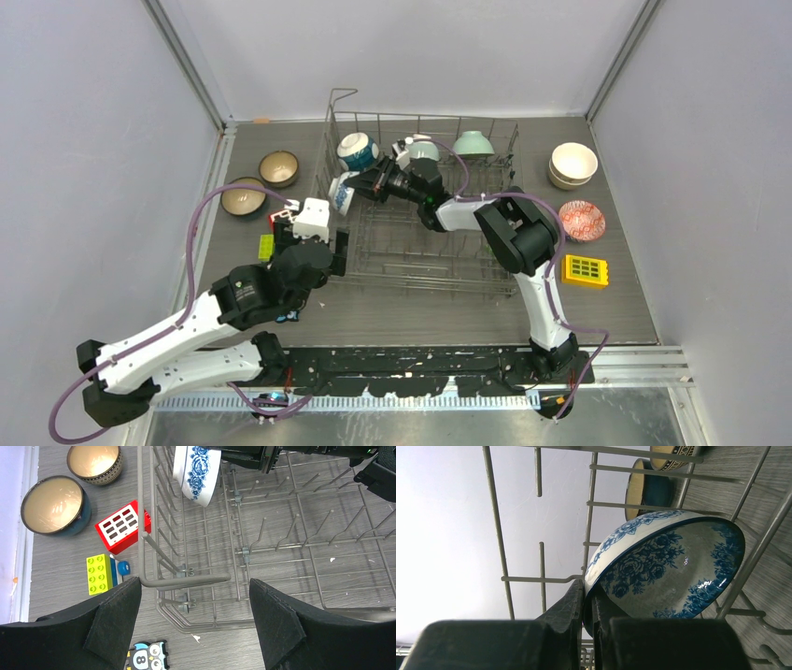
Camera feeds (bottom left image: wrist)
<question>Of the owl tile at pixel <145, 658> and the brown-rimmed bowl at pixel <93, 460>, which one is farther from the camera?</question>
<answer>the brown-rimmed bowl</answer>
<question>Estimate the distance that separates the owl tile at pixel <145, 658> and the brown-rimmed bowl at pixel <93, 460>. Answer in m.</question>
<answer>about 0.410 m</answer>
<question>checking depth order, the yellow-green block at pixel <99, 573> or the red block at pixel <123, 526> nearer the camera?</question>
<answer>the yellow-green block</answer>
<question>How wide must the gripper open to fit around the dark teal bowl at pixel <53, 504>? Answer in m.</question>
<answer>about 0.127 m</answer>
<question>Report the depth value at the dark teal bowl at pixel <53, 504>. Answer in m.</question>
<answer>about 0.404 m</answer>
